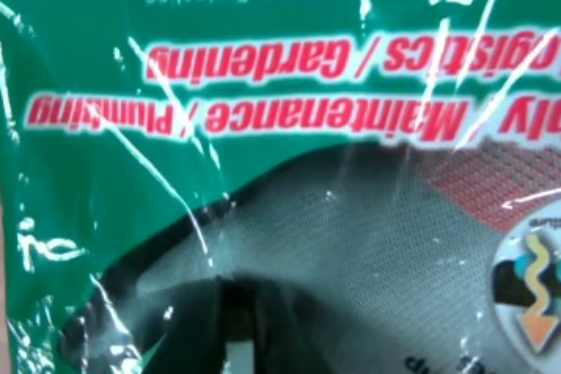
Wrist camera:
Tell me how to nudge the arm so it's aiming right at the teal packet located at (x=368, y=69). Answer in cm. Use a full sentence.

The alignment correction needed for the teal packet located at (x=368, y=69) in the gripper's own frame is 2.2 cm right and 4.2 cm up.

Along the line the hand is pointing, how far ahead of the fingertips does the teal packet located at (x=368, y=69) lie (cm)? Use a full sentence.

The along-axis distance from the fingertips to the teal packet located at (x=368, y=69) works out to 1.2 cm.

